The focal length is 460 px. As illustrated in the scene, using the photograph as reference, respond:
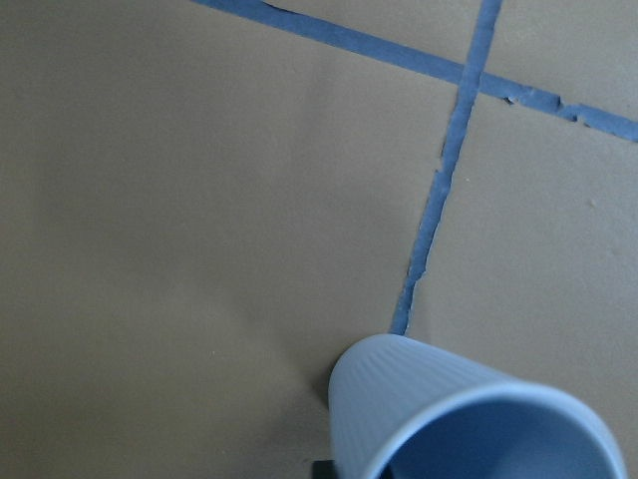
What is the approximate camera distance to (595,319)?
0.794 ft

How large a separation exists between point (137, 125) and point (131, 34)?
4.1 centimetres

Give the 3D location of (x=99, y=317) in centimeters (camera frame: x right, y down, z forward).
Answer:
(-10.3, 3.5, 21.7)

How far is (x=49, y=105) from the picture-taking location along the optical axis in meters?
0.209

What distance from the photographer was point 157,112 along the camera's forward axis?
21.3 centimetres

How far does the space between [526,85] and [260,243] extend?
15.2 cm

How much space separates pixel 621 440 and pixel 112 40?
0.327 meters

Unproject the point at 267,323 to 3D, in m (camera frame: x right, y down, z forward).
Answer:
(-0.025, 0.040, 0.225)

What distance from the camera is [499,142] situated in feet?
0.752

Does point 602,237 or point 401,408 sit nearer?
point 401,408

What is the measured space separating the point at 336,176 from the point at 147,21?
0.365 ft

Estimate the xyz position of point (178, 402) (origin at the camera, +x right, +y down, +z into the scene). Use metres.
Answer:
(-0.068, 0.077, 0.223)

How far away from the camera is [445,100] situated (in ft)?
0.738

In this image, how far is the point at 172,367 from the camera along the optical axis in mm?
222

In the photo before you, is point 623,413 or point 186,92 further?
point 623,413

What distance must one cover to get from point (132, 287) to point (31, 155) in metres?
0.075

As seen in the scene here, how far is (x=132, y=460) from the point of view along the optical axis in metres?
0.223

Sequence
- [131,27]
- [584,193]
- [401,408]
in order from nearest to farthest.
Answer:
[401,408], [131,27], [584,193]

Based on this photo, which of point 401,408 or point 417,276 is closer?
point 401,408

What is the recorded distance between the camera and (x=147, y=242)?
217mm

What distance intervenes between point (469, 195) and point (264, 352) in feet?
0.417

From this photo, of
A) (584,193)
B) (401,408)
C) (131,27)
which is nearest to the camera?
(401,408)

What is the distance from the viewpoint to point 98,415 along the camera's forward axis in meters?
0.220
